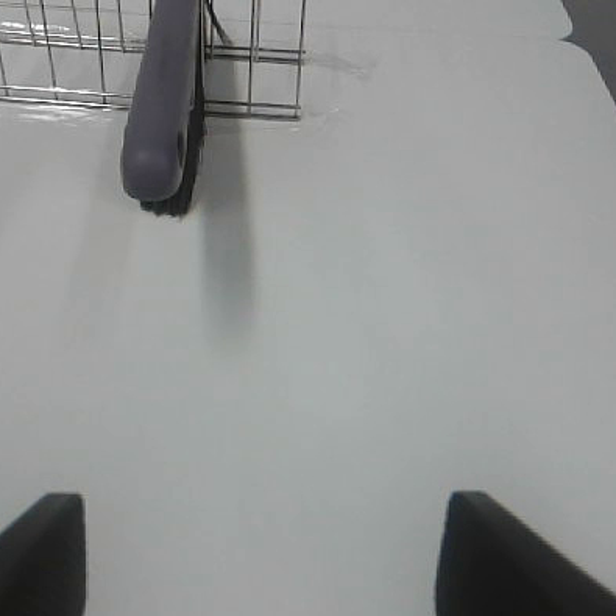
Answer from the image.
**Question:** To get the tool pointing straight at the brush handle at pixel (161, 108), which way do I go and by how much?
A. left by 0.04 m, then up by 0.05 m
B. right by 0.04 m, then up by 0.05 m
C. left by 0.04 m, then down by 0.05 m
D. right by 0.04 m, then down by 0.05 m
**Answer:** A

**Question:** Ignoring left-right and up-down, how far ahead of the fingers along the gripper's pointing direction is the brush handle at pixel (161, 108)?
A. 0.29 m
B. 0.60 m
C. 0.07 m
D. 0.15 m
**Answer:** A

